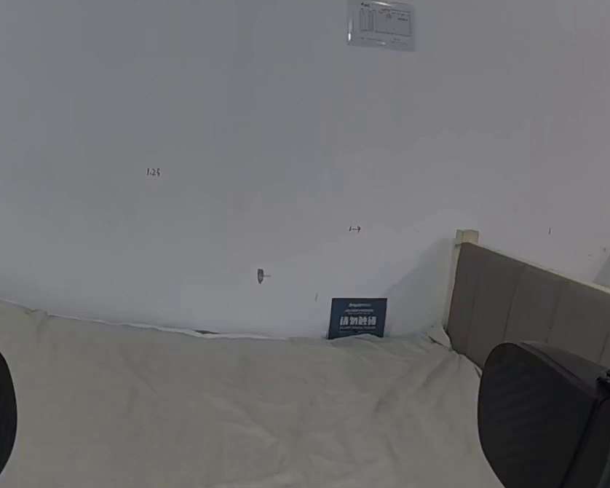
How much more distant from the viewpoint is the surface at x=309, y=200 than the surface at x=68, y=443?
Around 625 mm.
